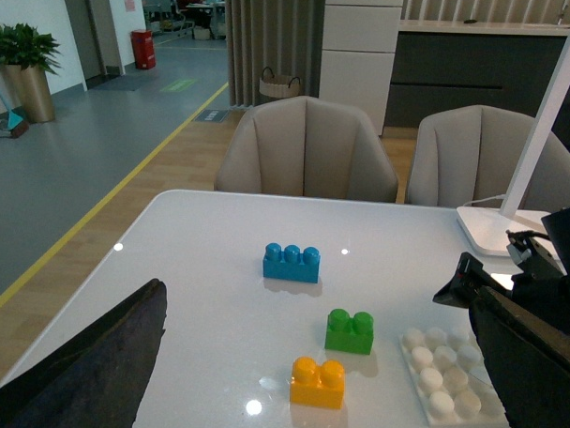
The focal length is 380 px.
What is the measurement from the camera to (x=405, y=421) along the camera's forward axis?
0.434 metres

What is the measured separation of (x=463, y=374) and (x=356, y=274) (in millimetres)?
244

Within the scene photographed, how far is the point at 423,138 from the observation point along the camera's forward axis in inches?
38.11

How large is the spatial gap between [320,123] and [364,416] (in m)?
0.697

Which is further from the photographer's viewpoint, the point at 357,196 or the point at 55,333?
the point at 357,196

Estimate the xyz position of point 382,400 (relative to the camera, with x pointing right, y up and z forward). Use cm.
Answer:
(12.0, -23.0, 45.8)

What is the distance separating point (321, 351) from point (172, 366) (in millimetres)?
203

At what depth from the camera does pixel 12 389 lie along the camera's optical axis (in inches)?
2.43

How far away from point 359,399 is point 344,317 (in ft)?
0.326

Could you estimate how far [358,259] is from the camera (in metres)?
0.705

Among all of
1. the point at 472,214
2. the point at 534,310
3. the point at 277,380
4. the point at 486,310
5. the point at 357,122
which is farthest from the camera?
the point at 357,122

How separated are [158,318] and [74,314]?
577 millimetres

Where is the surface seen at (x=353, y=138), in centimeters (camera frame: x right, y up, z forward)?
(17.5, 19.1, 95.1)

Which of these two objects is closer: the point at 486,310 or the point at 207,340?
the point at 486,310

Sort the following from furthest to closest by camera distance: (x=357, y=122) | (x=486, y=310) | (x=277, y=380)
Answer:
(x=357, y=122)
(x=277, y=380)
(x=486, y=310)

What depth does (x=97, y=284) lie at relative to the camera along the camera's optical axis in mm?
635

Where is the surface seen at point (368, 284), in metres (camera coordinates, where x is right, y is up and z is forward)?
(0.145, -0.122, 0.645)

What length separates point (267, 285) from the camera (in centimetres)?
63.9

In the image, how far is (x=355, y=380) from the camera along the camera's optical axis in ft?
1.582

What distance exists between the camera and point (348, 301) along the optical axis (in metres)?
0.608

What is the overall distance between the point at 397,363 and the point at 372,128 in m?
0.621

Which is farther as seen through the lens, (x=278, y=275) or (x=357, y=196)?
(x=357, y=196)

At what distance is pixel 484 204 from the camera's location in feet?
3.214
